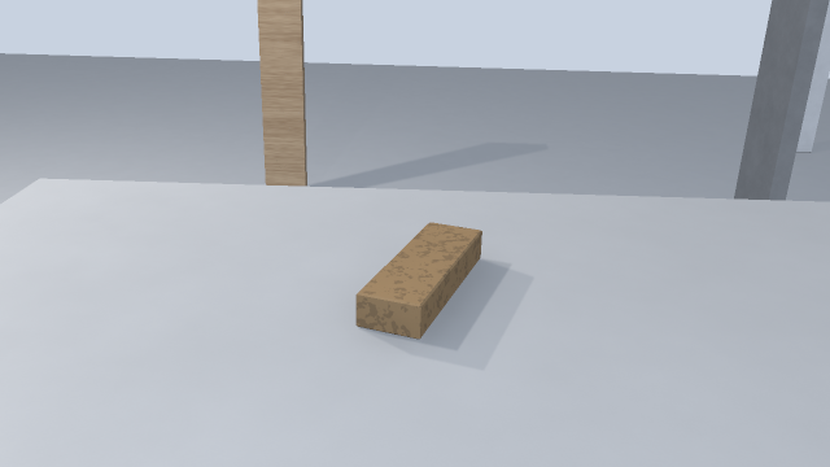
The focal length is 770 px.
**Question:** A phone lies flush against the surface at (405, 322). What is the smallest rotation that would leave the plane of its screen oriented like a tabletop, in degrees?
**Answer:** Approximately 90°.

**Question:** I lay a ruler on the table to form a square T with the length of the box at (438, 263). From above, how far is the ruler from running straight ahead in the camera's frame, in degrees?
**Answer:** Approximately 70°.

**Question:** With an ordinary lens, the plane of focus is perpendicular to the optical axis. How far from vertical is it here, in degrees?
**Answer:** Approximately 22°.

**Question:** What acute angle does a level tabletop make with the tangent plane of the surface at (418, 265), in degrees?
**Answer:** Approximately 0°.

